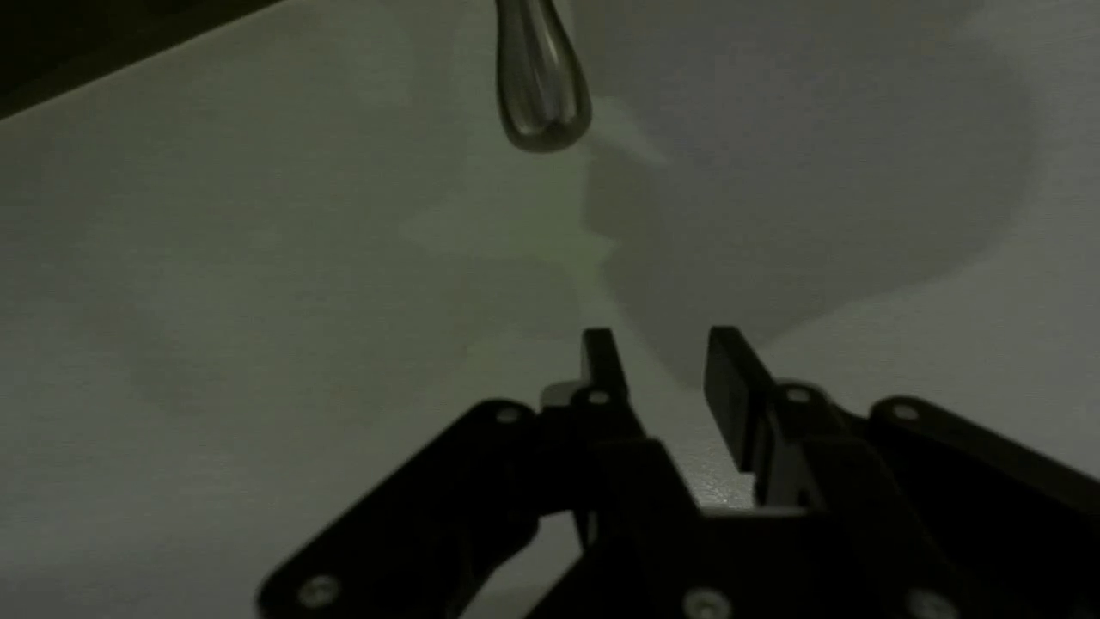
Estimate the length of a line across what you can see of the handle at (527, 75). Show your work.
Actual size ≈ 2.5 cm
Edge pixels: (496, 79), (581, 69)
Size in pixels = sqrt((581 - 496)^2 + (79 - 69)^2) = 86 px
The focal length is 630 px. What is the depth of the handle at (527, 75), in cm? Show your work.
Depth = focal length * actual size / size in pixels = 630 * 2.5 / 86 = 18.3 cm
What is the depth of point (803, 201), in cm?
30.0
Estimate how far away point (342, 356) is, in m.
0.359
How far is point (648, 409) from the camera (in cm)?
33.3
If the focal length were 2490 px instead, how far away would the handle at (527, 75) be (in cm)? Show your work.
Depth = focal length * actual size / size in pixels = 2490 * 2.5 / 86 = 72.4 cm
